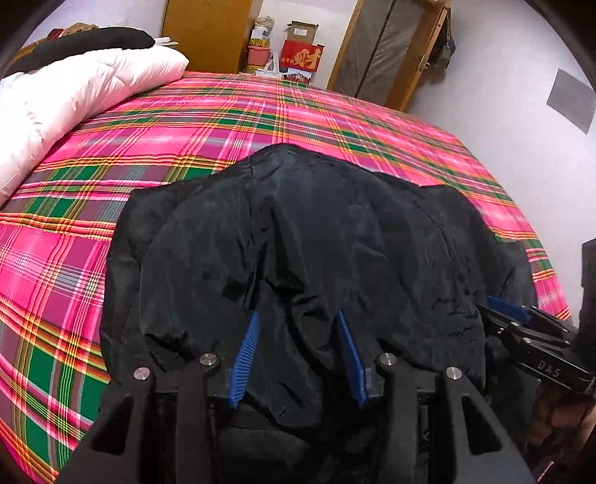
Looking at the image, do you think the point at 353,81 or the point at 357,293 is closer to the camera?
the point at 357,293

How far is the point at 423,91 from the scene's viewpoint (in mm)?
1771

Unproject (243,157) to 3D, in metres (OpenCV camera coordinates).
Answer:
(-0.076, -0.145, 0.310)

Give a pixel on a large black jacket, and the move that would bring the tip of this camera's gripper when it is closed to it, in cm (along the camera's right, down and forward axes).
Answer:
[317, 223], offset (1.4, -5.4, 0.4)

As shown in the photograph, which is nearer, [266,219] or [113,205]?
[266,219]

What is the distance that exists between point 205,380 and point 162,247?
75mm

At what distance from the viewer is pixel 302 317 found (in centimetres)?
11.3

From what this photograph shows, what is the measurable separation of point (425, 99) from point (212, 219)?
2.774 m

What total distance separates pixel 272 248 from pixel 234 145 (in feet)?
0.904

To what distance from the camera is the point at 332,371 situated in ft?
0.316

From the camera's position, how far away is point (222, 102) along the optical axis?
476 mm

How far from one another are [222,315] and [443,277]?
0.141m

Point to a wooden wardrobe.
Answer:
(209,33)

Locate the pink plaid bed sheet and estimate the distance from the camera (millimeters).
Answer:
(186, 123), 359 millimeters

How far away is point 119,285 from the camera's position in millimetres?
111

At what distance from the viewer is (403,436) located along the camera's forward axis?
39 mm

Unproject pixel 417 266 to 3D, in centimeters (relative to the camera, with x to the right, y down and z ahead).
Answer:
(7.7, 0.6, 13.0)

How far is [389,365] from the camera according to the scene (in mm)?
67

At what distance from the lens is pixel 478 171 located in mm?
607

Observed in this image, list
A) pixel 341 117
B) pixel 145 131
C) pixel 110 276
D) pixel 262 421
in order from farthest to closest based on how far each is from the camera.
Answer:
pixel 341 117 → pixel 145 131 → pixel 110 276 → pixel 262 421

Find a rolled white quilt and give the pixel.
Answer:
(75, 93)
